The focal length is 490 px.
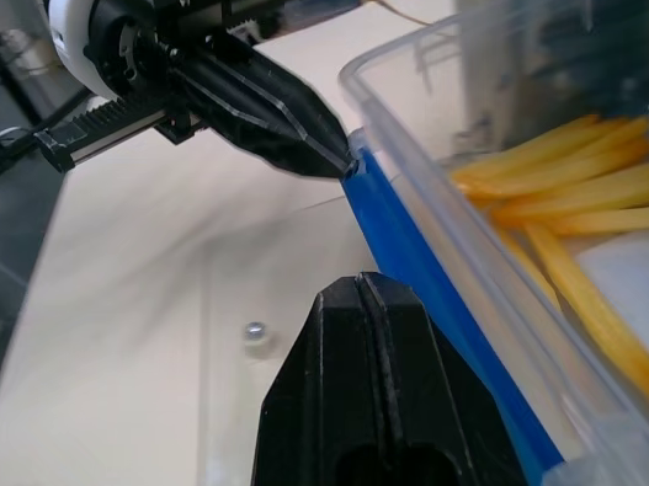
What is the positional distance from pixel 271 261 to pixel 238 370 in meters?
0.08

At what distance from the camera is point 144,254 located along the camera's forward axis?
320 millimetres

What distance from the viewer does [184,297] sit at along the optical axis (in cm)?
27.4

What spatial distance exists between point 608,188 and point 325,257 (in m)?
0.14

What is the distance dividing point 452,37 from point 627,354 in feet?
0.45

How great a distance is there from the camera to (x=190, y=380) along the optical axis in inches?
8.77

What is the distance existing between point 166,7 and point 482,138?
0.15 meters

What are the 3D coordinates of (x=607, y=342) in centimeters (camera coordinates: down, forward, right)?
(3.1, 14.8, 8.8)

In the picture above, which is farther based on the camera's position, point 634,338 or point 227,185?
point 227,185

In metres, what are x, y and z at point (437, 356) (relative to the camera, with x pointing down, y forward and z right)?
(0.016, 0.067, 0.016)

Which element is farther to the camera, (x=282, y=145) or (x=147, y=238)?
(x=147, y=238)

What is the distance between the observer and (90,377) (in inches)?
9.59

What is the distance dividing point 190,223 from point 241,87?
0.19 meters

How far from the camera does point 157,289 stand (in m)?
0.29

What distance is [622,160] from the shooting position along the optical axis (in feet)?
0.66

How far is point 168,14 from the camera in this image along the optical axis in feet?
0.51

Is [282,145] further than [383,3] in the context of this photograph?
No

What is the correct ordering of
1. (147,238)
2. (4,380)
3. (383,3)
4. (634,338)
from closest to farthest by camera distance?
(634,338)
(4,380)
(147,238)
(383,3)

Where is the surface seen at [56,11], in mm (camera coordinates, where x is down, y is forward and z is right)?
(-82, 174, -95)

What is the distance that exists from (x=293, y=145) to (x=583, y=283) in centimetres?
10.8

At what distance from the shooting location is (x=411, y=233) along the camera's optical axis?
142 mm

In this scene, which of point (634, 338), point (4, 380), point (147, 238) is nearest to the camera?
point (634, 338)

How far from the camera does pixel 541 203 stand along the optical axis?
194 mm
